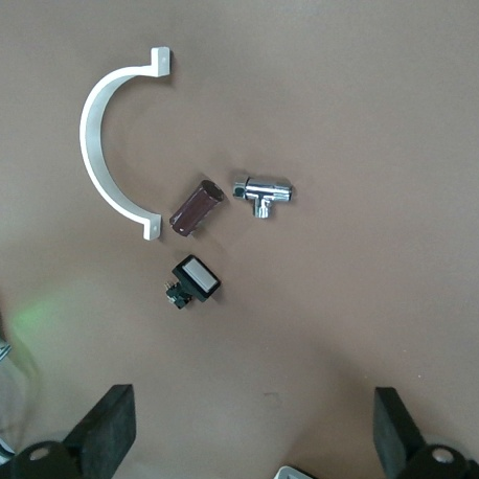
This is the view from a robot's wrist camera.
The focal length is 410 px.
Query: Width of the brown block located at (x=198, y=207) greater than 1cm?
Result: Yes.
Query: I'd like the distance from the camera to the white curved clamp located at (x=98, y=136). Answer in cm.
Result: Approximately 45.0cm.
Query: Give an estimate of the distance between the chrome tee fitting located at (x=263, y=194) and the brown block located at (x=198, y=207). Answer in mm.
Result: About 72mm apart.
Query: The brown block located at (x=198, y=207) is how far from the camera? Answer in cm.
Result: Approximately 42.6cm.
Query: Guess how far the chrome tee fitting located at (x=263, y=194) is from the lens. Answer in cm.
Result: Somewhere near 40.7cm.
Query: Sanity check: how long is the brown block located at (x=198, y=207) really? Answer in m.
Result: About 0.065m, I think.
